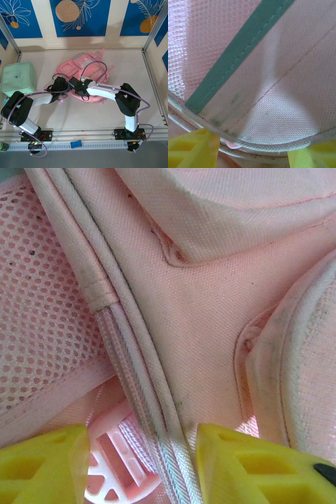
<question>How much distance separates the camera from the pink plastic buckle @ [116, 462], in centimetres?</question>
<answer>10 cm.</answer>
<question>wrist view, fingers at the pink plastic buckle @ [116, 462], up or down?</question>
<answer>Down.</answer>
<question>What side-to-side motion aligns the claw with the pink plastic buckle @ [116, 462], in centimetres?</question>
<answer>1 cm left.</answer>
